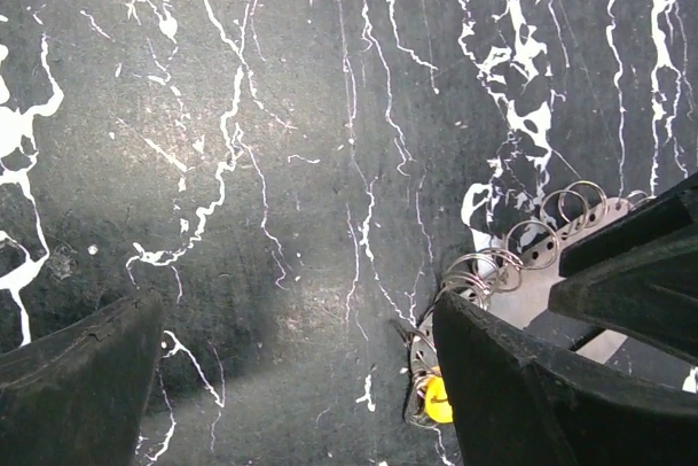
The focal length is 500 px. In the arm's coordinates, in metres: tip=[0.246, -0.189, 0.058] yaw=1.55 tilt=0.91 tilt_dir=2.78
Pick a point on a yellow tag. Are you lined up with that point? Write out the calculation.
Yellow tag: pixel (432, 402)
Going straight down, the gripper lands at: (253, 284)
Gap right in the image ≈ 0.080 m
Gap up in the image ≈ -0.055 m
Image right, in the arm's axes = (cos(yaw), sin(yaw)) = (cos(1.55), sin(1.55)) = (0.021, 1.000)
Image up, in the arm's axes = (-sin(yaw), cos(yaw)) = (-1.000, 0.021)
Move = gap right · image right + gap up · image up = 0.080 · (0.021, 1.000) + (-0.055) · (-1.000, 0.021) = (0.057, 0.079) m
New position = tip + move = (0.246, -0.189) + (0.057, 0.079) = (0.303, -0.110) m
Length of the move = √(0.057² + 0.079²) = 0.097 m
Lined up (within 0.02 m)? 0.097 ≥ 0.02, so no
